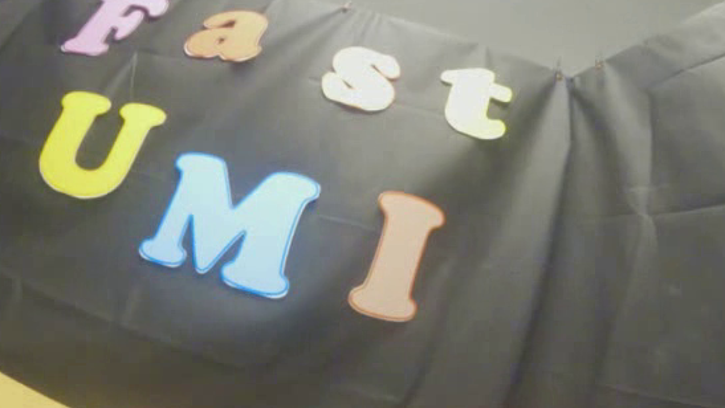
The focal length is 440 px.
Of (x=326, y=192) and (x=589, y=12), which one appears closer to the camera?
(x=326, y=192)

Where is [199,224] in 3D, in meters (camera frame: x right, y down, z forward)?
(-0.369, 0.047, 0.912)

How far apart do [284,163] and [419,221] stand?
0.367 meters

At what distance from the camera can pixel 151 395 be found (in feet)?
2.458

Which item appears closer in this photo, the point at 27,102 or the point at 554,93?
the point at 27,102

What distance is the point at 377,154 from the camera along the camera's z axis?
109.0cm

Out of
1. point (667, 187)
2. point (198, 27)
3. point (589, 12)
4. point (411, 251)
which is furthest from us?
point (589, 12)

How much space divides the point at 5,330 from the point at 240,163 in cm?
78.2

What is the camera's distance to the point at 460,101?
123.3cm

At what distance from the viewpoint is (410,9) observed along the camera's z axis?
2042 millimetres

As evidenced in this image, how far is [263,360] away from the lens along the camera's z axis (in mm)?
833

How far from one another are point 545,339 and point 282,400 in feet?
2.005

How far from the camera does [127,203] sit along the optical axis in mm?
919

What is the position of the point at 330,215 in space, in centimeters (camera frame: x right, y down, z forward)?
(-7.4, 2.9, 98.9)

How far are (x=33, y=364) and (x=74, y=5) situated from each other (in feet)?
4.772

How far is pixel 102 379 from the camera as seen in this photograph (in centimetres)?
73.8

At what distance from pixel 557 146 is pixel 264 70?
0.904 meters

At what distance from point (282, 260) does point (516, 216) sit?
612 millimetres

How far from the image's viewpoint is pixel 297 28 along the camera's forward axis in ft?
4.272

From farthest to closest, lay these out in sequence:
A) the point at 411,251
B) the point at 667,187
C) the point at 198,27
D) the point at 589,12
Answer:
the point at 589,12 > the point at 198,27 > the point at 411,251 > the point at 667,187

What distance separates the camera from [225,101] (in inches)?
43.26

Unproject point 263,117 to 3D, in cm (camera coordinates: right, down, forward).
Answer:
(-25.8, -26.7, 108.9)

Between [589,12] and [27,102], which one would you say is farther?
[589,12]
